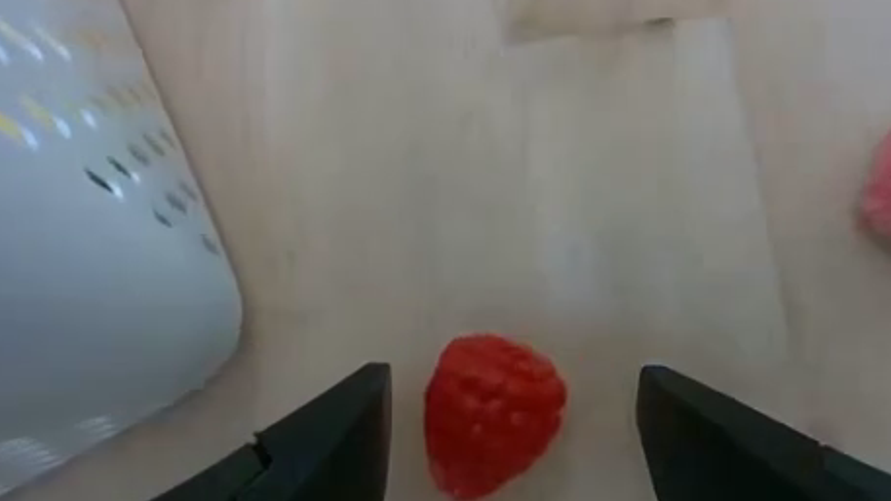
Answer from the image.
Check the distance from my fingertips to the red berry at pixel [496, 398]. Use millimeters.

21 mm.

